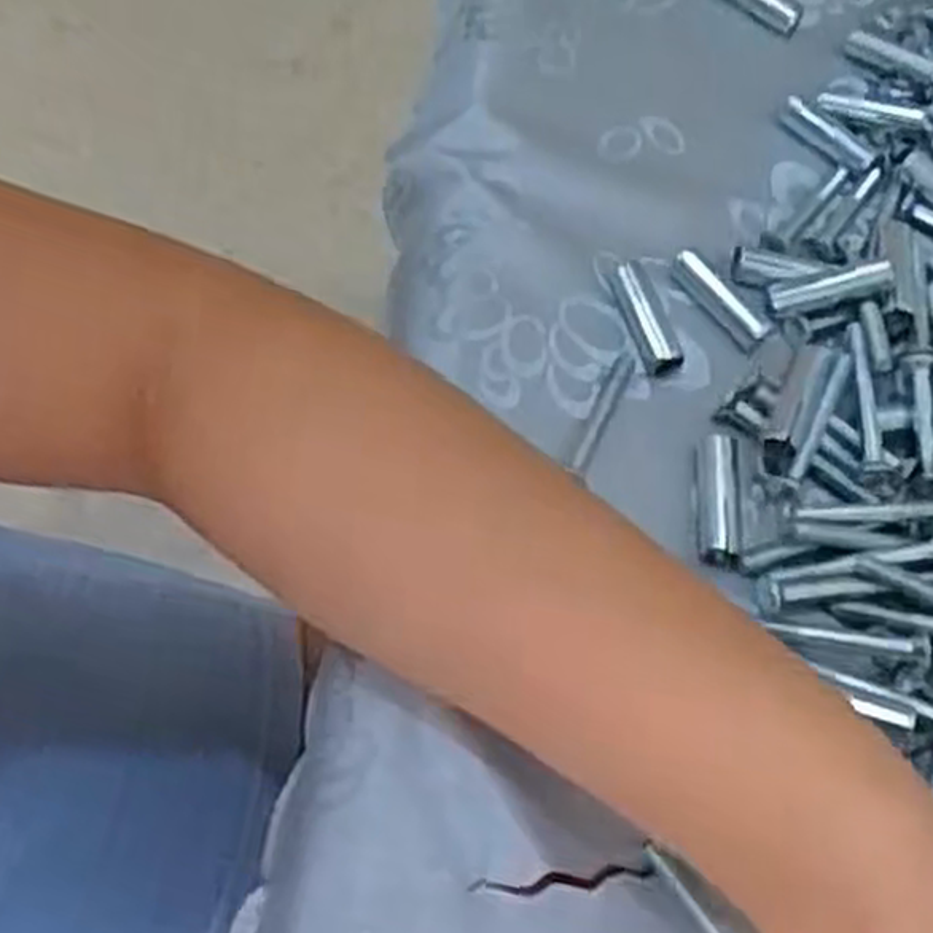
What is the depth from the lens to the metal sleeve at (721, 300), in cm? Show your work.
Edge pixels: (673, 259), (763, 342)
Actual span across the line of sight ~ 4.1 cm
Apparent span = sqrt((763 - 673)**2 + (342 - 259)**2) = 122 px
Focal length ~ 1150 px
Distance from the camera = focal length * actual span / apparent span = 1150 * 4.1 / 122 = 38.6 cm
